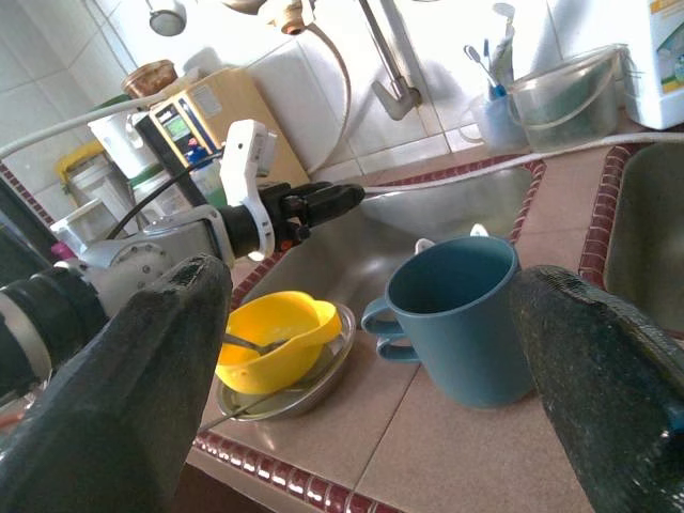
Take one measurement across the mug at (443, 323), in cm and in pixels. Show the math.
Real size ≈ 10.2 cm
Endpoints: (435, 246), (451, 397)
Size in the image = √((451 − 435)² + (397 − 246)²) = 152 px
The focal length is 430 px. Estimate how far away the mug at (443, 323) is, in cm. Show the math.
Depth = focal length × real size / size in the image = 430 × 10.2 / 152 = 28.9 cm
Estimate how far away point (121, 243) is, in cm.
29.8
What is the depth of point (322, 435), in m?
0.334
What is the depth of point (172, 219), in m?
0.342
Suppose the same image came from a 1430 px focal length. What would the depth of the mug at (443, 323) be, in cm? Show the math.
Depth = focal length × real size / size in the image = 1430 × 10.2 / 152 = 96.0 cm
